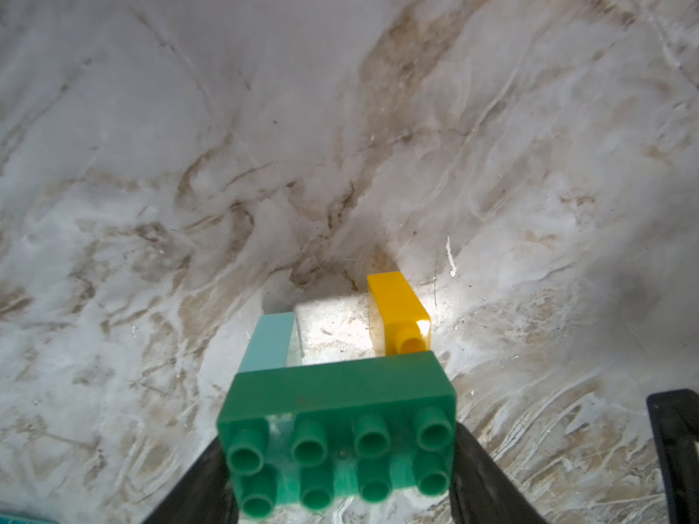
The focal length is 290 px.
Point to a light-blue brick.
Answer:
(268, 344)

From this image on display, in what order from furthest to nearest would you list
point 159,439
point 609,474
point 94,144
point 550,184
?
point 609,474 → point 159,439 → point 550,184 → point 94,144

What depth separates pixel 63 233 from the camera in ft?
0.371

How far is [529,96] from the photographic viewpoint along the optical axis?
0.113 metres

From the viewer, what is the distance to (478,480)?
70 mm

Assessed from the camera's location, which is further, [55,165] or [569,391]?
[569,391]

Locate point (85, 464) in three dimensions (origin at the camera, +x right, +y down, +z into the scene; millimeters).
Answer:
(-141, 101, 151)

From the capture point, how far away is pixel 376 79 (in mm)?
107

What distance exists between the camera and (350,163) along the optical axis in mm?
115

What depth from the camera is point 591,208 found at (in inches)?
5.12

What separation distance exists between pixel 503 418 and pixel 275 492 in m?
0.142

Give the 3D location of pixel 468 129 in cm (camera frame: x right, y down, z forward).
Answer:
(4.5, -4.7, 11.5)

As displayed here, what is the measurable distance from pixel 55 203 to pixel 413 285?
0.475ft

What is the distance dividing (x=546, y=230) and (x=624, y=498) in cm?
21.0

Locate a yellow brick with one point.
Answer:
(397, 308)

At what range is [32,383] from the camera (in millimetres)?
133

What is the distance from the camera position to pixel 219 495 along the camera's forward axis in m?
0.072

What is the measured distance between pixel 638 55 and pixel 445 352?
132mm

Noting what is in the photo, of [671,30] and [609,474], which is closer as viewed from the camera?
[671,30]

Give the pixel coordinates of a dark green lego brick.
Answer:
(338, 408)
